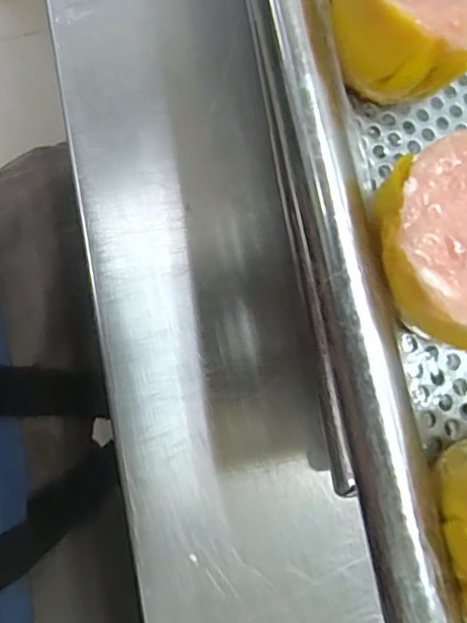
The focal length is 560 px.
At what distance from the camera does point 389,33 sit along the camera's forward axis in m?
0.10

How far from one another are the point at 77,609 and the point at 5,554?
0.240 ft

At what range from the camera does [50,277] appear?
0.42m

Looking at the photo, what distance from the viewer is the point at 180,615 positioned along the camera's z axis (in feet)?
0.86

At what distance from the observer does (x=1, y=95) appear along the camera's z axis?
1.06 m

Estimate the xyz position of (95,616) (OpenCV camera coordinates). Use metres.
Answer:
(-0.100, 0.201, 0.443)

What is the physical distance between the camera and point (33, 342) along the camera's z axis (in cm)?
41.8

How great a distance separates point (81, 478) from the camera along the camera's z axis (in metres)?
0.49

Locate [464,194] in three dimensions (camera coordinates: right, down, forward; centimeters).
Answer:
(3.8, -2.1, 9.4)

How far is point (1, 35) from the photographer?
1021 mm

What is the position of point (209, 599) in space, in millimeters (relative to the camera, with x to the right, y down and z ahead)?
(-12, 111, 264)

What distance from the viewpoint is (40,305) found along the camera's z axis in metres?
0.42

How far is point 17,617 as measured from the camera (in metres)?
0.41
